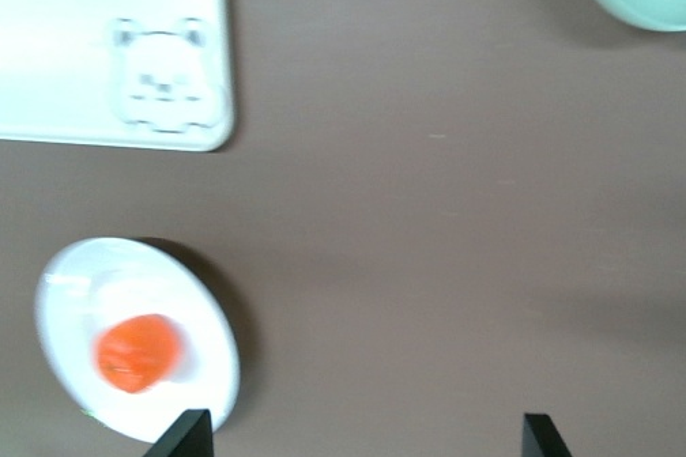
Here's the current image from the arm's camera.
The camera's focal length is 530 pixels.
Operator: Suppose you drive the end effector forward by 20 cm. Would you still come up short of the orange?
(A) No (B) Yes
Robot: B
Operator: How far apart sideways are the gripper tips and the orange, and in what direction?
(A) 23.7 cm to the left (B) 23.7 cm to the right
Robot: A
